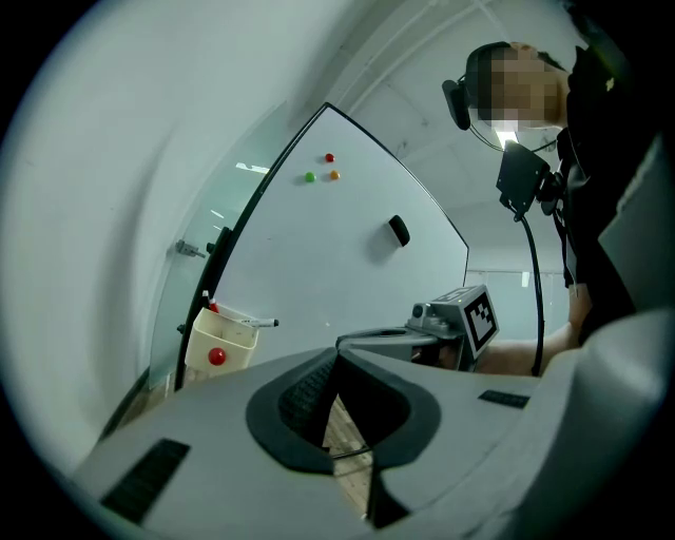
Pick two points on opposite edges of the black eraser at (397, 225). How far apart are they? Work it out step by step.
Actual size ~ 10.9 cm
Edge pixels: (392, 216), (407, 243)
Apparent size = sqrt((407 - 392)**2 + (243 - 216)**2) = 31 px
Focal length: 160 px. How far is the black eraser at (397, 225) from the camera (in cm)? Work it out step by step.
Distance from the camera = focal length * actual size / apparent size = 160 * 10.9 / 31 = 56.3 cm
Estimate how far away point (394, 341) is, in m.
0.142
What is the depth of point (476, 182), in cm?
216.1
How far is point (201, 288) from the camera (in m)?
0.280
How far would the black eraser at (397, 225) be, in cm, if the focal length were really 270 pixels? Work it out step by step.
Distance from the camera = focal length * actual size / apparent size = 270 * 10.9 / 31 = 94.9 cm
